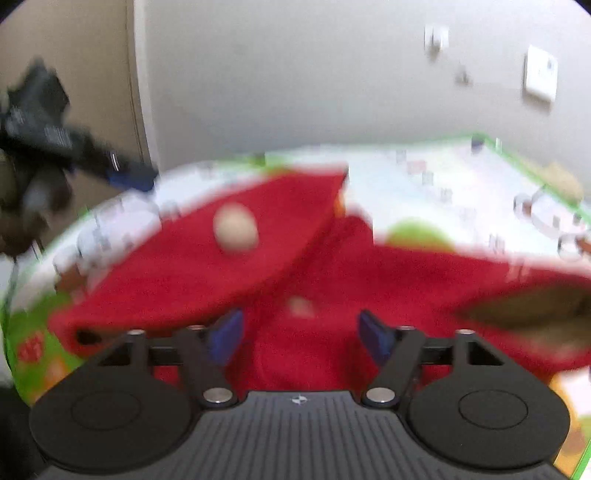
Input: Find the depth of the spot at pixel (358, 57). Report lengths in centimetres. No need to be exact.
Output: 78 centimetres
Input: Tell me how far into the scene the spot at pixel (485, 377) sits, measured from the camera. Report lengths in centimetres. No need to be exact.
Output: 5 centimetres
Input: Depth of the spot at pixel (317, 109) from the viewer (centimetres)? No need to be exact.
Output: 95 centimetres
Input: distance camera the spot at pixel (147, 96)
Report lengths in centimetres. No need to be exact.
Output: 116 centimetres
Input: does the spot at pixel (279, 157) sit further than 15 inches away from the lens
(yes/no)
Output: yes
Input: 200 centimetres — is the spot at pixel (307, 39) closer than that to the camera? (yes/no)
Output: yes
